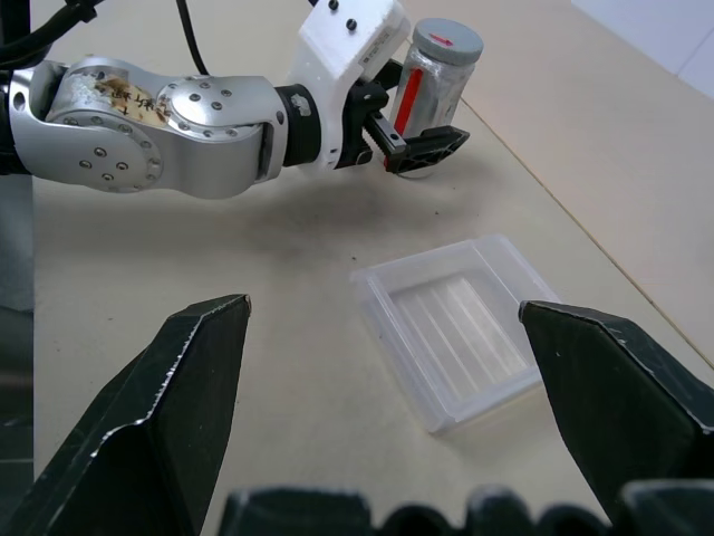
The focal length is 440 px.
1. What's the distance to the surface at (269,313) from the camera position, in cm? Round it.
26 cm
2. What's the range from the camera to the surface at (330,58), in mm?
240 mm
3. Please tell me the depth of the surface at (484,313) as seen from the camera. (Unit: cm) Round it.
29 cm
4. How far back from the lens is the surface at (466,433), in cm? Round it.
23 cm
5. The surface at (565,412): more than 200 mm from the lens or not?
no
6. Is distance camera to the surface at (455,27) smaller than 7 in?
no
